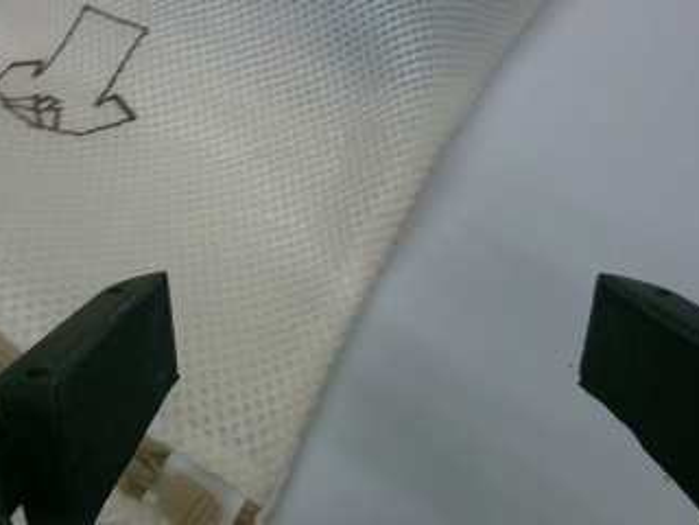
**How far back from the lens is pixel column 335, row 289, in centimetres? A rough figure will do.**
Approx. 17 centimetres

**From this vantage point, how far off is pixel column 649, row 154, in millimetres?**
Approx. 214 millimetres

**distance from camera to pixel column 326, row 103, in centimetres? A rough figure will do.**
Approx. 19 centimetres

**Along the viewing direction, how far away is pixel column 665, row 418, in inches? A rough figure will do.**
Approx. 3 inches

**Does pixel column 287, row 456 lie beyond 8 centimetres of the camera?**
Yes

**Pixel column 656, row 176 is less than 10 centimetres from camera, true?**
No

